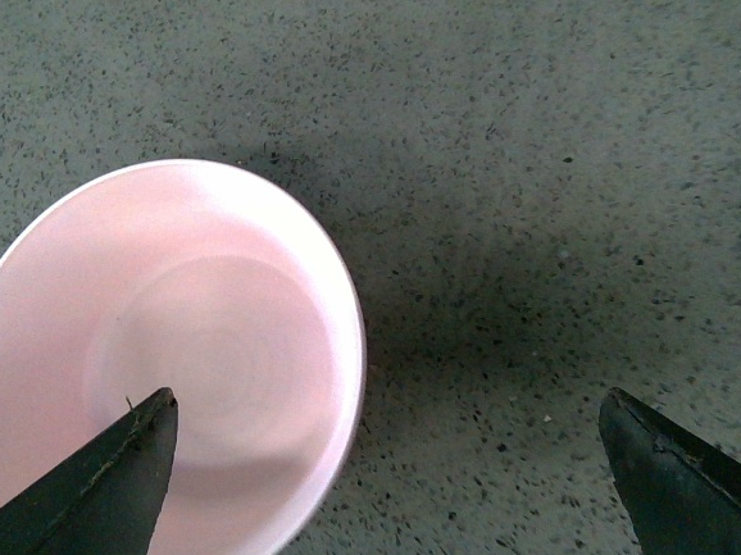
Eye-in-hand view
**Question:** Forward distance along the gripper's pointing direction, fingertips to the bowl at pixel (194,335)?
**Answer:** Around 7.5 centimetres forward.

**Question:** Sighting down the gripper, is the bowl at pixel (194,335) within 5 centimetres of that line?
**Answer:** No.

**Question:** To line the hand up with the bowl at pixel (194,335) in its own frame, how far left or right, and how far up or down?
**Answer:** Move the gripper 6.3 centimetres left and 3.7 centimetres down.

